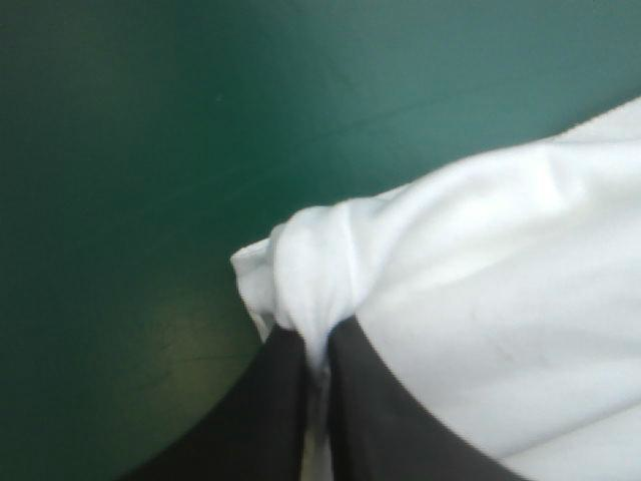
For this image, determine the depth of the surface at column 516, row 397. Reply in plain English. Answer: Looking through the camera, the surface at column 516, row 397 is about 15.2cm away.
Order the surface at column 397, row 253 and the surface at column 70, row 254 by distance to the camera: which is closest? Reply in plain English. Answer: Of the surface at column 397, row 253 and the surface at column 70, row 254, nearest the camera position is the surface at column 397, row 253.
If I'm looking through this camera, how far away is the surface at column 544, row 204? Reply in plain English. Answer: From the lens, the surface at column 544, row 204 is about 15.1cm away.
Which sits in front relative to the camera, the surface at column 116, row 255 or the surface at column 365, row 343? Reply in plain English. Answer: Between the surface at column 365, row 343 and the surface at column 116, row 255, the nearer to the camera turns out to be the surface at column 365, row 343.
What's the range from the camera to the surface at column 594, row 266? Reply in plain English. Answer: The image puts the surface at column 594, row 266 at a depth of 14.7cm.
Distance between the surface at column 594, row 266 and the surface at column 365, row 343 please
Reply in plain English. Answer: A string stretched from the surface at column 594, row 266 to the surface at column 365, row 343 would measure 8.7cm.
